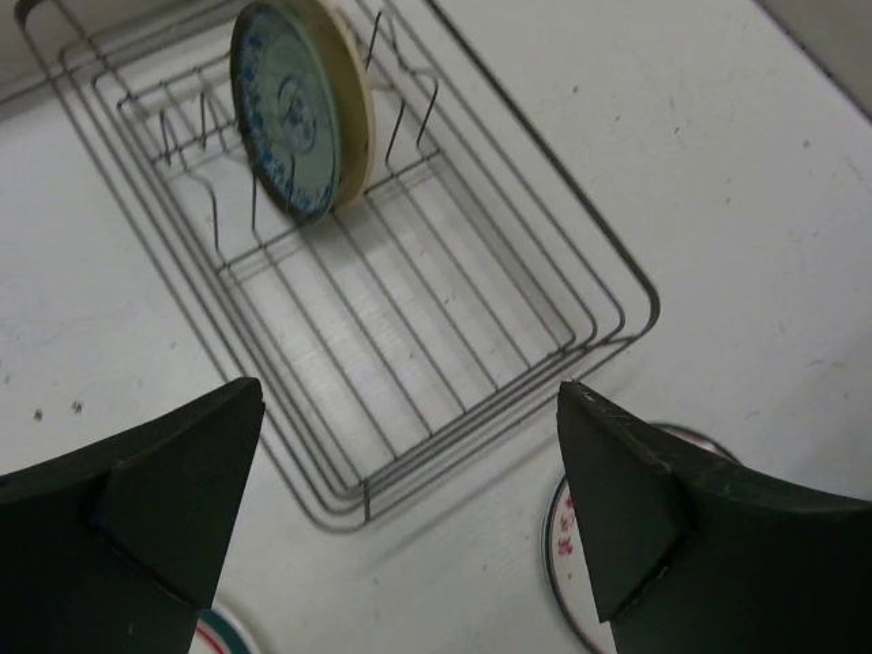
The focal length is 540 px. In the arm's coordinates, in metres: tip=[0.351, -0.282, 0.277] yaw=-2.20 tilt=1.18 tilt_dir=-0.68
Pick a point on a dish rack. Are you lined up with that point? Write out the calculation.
Dish rack: at (406, 326)
Where the gripper would land if lowered vertically: (375, 456)
Gap right in the image ≈ 0.022 m
Gap up in the image ≈ 0.102 m
Image right, in the arm's axes = (cos(yaw), sin(yaw)) = (cos(-2.20), sin(-2.20)) = (-0.589, -0.808)
Image up, in the arm's axes = (-sin(yaw), cos(yaw)) = (0.808, -0.589)
Move = gap right × image right + gap up × image up = 0.022 × (-0.589, -0.808) + 0.102 × (0.808, -0.589) = (0.069, -0.078) m
New position = tip + move = (0.351, -0.282) + (0.069, -0.078) = (0.420, -0.360) m
Distance to move = √(0.069² + (-0.078)²) = 0.104 m
Lined up (within 0.02 m)? 0.104 ≥ 0.02, so no
